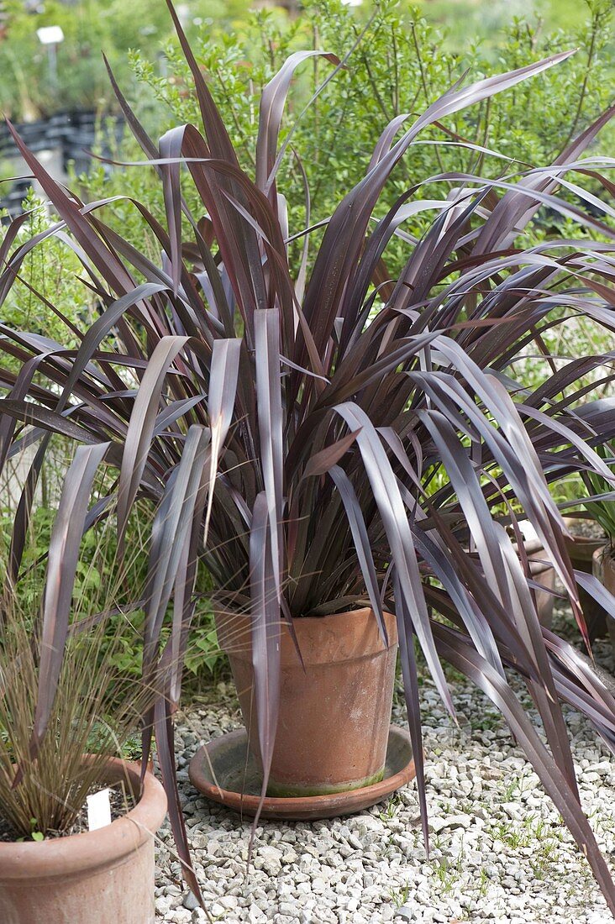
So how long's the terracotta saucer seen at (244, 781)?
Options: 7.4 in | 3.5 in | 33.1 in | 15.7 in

15.7 in

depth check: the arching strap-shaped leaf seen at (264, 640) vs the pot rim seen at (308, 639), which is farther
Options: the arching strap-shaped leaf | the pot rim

the pot rim

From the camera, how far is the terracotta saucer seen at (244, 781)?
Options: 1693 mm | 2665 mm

2665 mm

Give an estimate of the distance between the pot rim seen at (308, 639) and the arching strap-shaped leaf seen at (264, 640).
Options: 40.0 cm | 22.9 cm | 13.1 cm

40.0 cm

